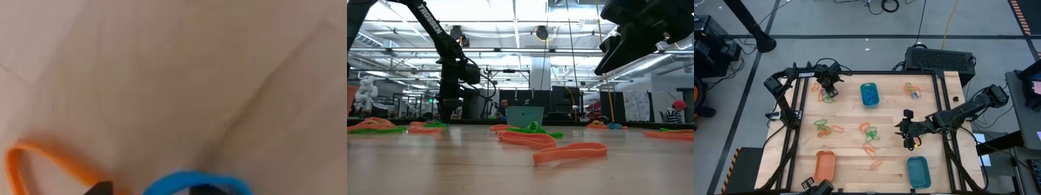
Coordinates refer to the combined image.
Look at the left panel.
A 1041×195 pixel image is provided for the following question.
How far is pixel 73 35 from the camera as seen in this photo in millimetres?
98

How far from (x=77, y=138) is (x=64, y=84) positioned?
0.016 meters

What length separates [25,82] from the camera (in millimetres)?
103

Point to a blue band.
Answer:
(169, 182)

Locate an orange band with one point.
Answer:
[45, 180]

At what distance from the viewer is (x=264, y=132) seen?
0.101m

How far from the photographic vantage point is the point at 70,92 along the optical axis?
0.102 m

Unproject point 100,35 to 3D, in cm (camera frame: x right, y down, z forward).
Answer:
(-1.9, -1.6, 9.8)

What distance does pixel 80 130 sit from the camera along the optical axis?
0.105m

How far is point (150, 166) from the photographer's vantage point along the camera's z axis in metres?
0.106

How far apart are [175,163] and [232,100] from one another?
23 millimetres

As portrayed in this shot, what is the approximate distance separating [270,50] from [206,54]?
0.048ft

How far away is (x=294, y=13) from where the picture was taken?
0.094m

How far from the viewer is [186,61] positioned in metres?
0.098

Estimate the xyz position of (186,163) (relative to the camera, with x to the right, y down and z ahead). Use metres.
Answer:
(0.003, 0.018, 0.105)

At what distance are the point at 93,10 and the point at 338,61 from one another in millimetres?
59
